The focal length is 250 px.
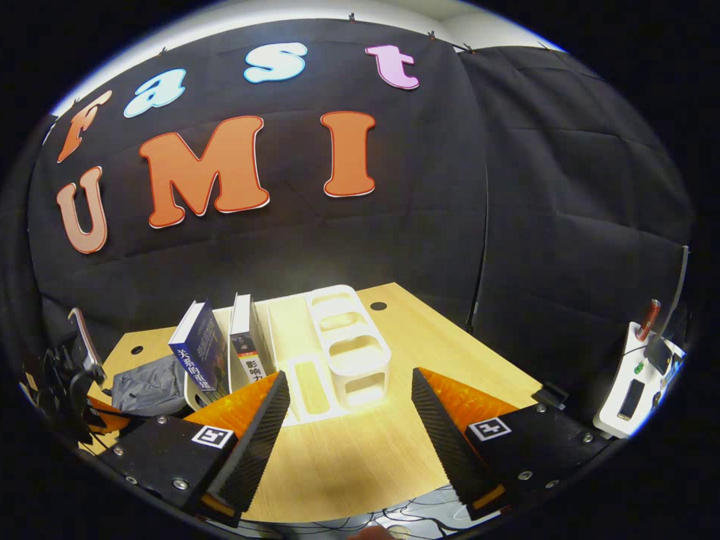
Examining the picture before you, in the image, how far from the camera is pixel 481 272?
984 millimetres

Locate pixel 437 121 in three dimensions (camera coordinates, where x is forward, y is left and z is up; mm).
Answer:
(674, -290, 598)

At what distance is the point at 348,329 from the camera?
447mm

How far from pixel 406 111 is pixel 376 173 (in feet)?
0.934

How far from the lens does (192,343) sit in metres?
0.276

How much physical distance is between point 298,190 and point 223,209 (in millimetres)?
225

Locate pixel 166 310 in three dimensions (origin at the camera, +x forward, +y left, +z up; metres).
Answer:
(0.624, 0.668, -0.155)

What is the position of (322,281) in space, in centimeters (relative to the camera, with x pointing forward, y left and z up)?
(81.7, 12.9, -4.5)

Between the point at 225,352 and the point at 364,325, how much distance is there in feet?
0.984

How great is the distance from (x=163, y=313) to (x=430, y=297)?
107.8cm

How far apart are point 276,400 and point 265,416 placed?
1.9 centimetres

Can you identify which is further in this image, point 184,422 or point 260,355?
point 260,355

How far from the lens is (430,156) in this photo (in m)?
0.735

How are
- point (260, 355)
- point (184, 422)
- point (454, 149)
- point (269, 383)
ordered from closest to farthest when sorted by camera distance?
point (184, 422)
point (269, 383)
point (260, 355)
point (454, 149)

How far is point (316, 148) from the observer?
0.592m

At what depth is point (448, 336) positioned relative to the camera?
631 millimetres

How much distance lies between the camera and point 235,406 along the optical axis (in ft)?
0.289

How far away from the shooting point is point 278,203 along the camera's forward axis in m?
0.633

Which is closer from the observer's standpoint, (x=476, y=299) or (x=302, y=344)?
(x=302, y=344)

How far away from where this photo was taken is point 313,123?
55.0 centimetres

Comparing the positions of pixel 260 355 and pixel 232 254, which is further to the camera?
pixel 232 254

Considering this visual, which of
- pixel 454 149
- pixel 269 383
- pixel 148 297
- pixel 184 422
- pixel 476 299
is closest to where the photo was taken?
pixel 184 422

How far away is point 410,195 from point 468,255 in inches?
17.81
